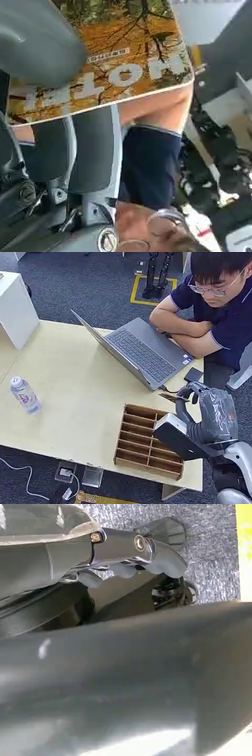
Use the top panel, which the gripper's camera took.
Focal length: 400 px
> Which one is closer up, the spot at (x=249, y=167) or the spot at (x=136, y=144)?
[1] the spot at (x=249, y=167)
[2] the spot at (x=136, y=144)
[2]
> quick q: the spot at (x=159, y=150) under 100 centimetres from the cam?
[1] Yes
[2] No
[1]
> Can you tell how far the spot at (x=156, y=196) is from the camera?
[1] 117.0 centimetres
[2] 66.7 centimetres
[2]
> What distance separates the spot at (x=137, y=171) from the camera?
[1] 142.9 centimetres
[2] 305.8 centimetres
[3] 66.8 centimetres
[3]
